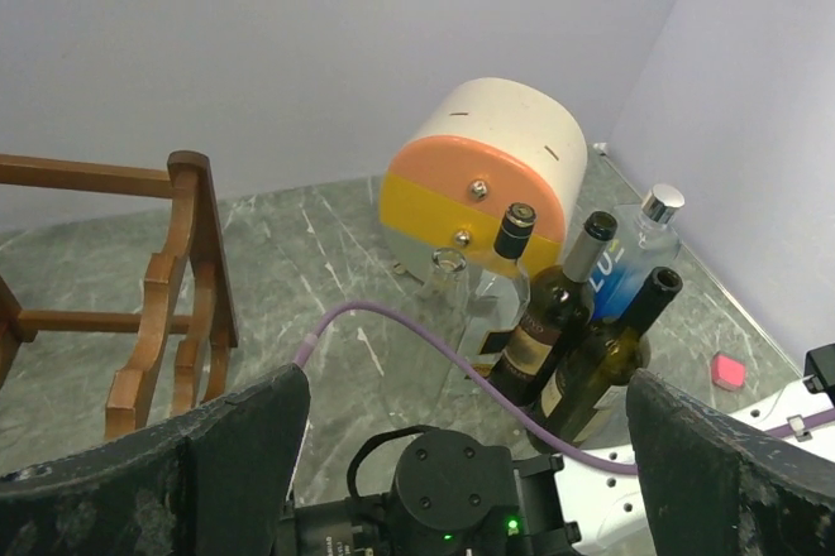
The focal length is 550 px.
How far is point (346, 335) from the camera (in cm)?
68.9
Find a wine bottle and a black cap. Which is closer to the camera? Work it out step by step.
Wine bottle: at (577, 403), depth ≈ 56.0 cm
Black cap: at (518, 224), depth ≈ 48.0 cm
Comparison: 48.0 < 56.0
Closer to the camera: black cap
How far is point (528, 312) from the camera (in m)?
0.563
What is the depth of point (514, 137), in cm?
60.2
